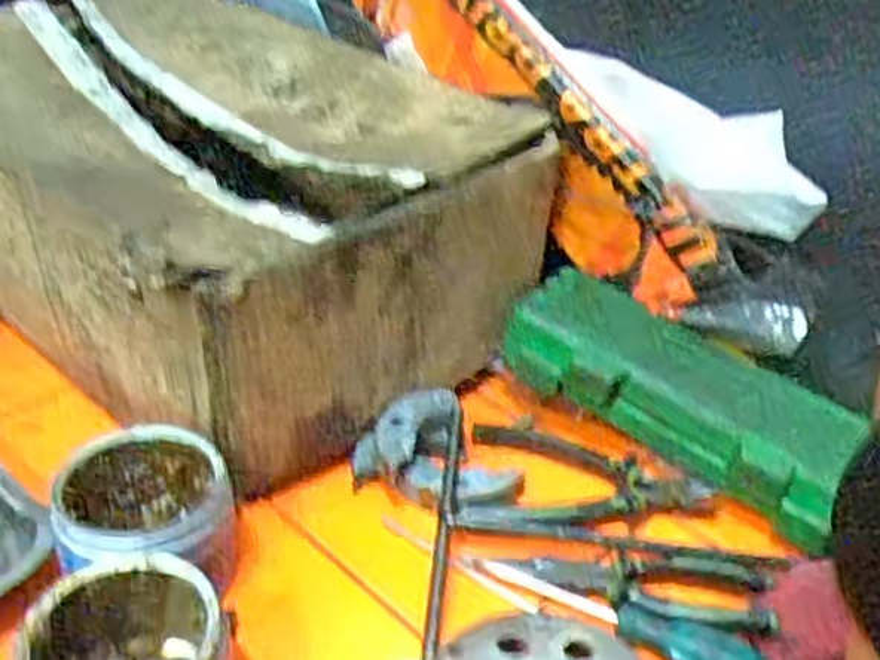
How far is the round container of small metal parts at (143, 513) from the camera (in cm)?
56.8
